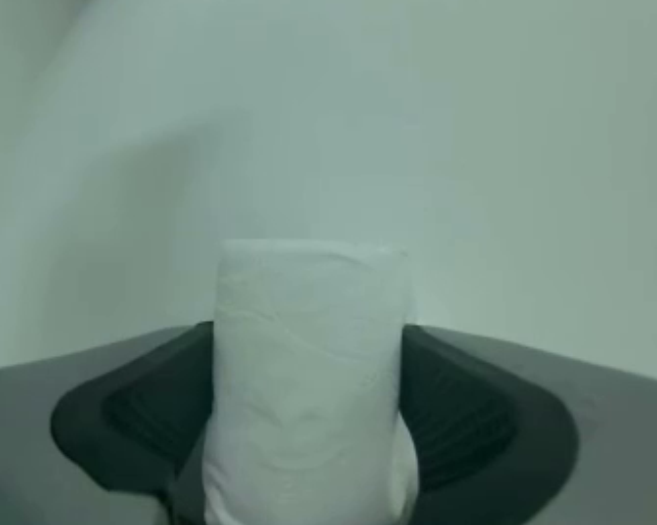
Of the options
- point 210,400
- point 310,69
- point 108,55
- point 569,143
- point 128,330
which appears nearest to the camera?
point 210,400

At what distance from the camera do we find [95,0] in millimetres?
593

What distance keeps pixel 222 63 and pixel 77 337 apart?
0.334 m

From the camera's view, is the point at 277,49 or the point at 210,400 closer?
the point at 210,400

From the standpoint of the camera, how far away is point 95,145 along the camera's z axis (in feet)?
1.012

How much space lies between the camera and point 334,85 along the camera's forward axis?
0.192m

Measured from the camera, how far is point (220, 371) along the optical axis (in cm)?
9.9

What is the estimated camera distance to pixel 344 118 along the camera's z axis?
0.186 m

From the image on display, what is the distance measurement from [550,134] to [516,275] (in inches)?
3.30

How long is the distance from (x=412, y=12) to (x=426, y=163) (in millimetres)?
135

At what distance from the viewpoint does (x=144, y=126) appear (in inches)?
10.64

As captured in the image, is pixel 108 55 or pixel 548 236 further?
pixel 108 55

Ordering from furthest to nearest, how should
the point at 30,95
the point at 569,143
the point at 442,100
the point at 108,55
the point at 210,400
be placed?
1. the point at 30,95
2. the point at 108,55
3. the point at 442,100
4. the point at 569,143
5. the point at 210,400

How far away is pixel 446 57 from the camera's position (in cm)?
16.4

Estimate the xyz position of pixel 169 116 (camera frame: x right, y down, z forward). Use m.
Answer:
(-0.167, -0.146, 0.255)

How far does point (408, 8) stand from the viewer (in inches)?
6.91

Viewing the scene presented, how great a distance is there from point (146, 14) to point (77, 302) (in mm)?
501

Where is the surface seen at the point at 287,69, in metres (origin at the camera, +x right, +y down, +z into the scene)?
(-0.033, -0.159, 0.209)

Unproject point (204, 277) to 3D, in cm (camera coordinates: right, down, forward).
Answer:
(-9.0, 1.4, 21.1)

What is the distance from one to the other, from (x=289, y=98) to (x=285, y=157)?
0.174ft

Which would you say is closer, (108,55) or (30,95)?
(108,55)

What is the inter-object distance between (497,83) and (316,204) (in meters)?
0.142

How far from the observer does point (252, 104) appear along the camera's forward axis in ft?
0.710
